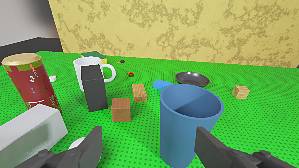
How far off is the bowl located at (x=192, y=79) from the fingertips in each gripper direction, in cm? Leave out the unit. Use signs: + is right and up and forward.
(+17.4, +2.2, +35.5)
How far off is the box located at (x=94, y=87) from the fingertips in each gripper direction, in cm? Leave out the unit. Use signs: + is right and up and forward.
(-10.2, +1.8, +18.4)
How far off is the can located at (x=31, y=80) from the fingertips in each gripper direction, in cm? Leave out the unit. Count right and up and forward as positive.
(-18.7, +3.8, +12.8)
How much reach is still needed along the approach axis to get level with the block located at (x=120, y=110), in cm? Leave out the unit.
15.9
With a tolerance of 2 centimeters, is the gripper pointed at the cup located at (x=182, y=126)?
No.
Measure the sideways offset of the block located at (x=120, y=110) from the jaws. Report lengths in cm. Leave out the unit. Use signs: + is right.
-4.4
